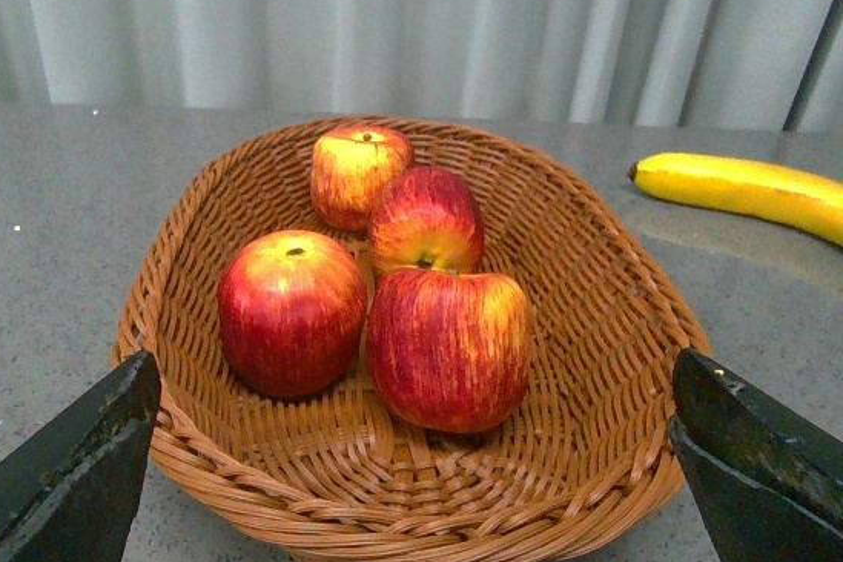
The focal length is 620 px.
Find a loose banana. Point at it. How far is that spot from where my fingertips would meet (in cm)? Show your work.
Where the fingertips would meet: pixel (405, 361), depth ≈ 10.2 cm
Loose banana: pixel (743, 183), depth ≈ 46.9 cm
Ahead = object depth - fingertip depth = 46.9 - 10.2 = 36.7 cm
Right of the fingertips ≈ 29.4 cm
Down from the fingertips ≈ -5.9 cm
Straight-line distance = √(ahead² + right² + down²) = √(36.7² + 29.4² + (-5.9)²) = 47.4 cm
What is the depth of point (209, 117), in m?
0.650
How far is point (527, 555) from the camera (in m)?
0.156
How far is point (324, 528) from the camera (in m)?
0.161
